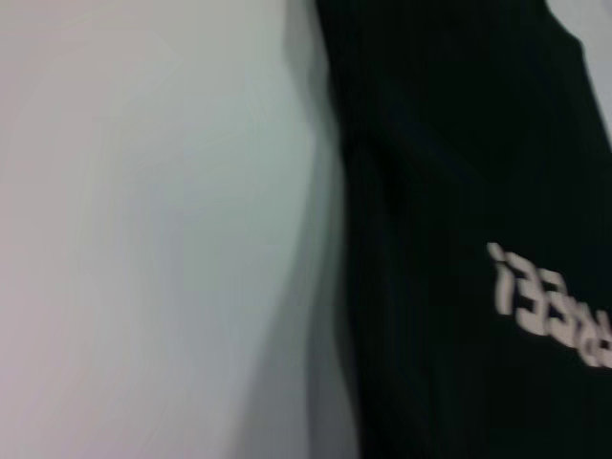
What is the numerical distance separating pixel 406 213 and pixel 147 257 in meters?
0.149

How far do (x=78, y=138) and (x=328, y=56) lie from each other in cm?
16.7

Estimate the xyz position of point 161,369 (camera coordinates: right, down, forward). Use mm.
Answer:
(-41, 40, 173)

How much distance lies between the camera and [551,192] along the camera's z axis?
481 millimetres

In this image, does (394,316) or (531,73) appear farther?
(531,73)

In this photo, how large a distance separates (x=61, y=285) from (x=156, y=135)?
6.9 cm

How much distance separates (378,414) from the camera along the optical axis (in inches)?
9.06

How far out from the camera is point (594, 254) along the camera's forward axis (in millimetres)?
497

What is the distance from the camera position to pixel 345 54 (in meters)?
0.313

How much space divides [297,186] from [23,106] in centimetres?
11.5

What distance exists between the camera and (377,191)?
28.1cm

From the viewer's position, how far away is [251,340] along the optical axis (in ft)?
0.662

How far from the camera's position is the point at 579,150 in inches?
22.81

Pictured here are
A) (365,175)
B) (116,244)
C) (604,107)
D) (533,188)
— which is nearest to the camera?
(116,244)

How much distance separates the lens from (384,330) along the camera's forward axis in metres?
0.249

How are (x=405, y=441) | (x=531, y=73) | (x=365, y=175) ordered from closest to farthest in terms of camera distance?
(x=405, y=441) → (x=365, y=175) → (x=531, y=73)

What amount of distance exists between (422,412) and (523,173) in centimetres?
27.0

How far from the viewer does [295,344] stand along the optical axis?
0.216 meters

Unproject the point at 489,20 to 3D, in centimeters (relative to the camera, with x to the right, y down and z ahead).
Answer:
(17.1, -19.2, 53.0)

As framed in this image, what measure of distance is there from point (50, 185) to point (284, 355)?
97 mm

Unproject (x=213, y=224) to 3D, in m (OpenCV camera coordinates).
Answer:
(-0.031, -0.003, 0.210)

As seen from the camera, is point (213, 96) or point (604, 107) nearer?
point (213, 96)

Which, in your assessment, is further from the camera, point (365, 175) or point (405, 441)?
point (365, 175)
